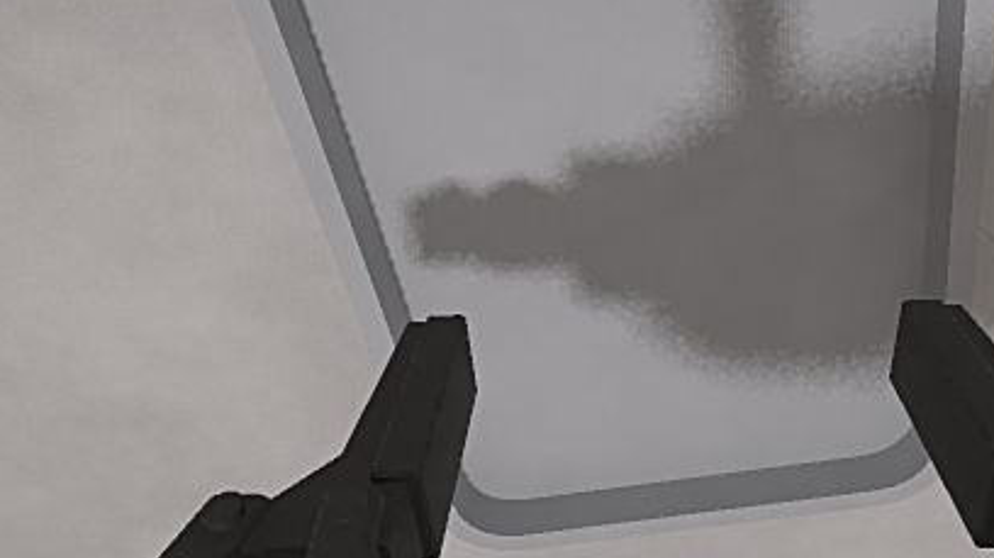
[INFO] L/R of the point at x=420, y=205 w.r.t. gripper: left
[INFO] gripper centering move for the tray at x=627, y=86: left 8 mm, up 27 mm
